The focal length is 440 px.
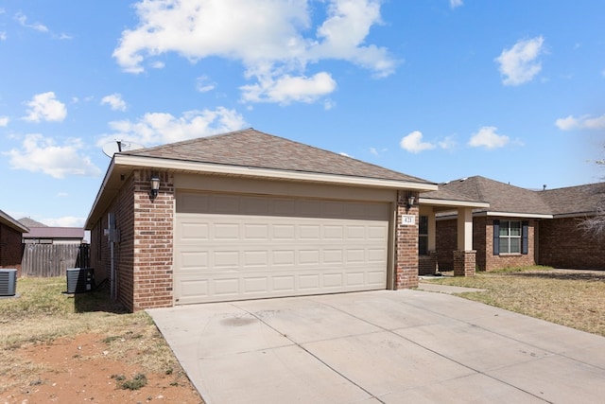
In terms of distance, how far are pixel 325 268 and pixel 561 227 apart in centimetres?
1687

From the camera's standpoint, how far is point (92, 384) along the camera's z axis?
4816mm

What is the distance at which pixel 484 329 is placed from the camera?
7383 mm

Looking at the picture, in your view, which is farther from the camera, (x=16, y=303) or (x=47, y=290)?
(x=47, y=290)

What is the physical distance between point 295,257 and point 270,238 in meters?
0.77

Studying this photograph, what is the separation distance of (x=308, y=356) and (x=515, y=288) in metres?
8.83

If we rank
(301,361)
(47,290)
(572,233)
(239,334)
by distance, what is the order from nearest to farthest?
1. (301,361)
2. (239,334)
3. (47,290)
4. (572,233)

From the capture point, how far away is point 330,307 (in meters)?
8.61

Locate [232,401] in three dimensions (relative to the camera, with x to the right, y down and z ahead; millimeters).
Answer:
(-707, 2004, 4406)

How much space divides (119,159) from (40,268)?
20.3 meters

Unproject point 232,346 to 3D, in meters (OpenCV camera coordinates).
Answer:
(-0.97, 2.00, 6.05)

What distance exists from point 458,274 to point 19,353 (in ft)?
48.8

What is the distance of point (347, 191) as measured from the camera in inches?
417

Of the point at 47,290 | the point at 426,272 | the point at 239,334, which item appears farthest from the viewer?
the point at 426,272

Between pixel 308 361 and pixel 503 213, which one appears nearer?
pixel 308 361

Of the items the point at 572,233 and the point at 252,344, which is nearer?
the point at 252,344

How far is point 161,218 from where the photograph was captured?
8.54 metres

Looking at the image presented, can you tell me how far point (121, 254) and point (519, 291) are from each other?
396 inches

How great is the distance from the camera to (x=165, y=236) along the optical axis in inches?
337

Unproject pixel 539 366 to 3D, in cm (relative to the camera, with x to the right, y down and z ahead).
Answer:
(309, 215, 573)

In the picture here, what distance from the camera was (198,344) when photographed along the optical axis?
19.9 feet

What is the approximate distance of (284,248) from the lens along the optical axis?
387 inches

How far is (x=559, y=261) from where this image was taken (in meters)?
21.5
